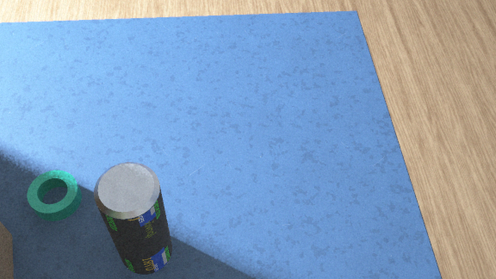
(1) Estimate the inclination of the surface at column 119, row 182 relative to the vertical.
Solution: 90°
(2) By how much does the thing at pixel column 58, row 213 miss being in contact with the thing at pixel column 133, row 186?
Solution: 3 in
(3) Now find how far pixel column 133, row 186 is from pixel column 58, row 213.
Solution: 6 in
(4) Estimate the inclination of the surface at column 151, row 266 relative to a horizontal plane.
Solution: 90°
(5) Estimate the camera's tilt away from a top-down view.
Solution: 36°
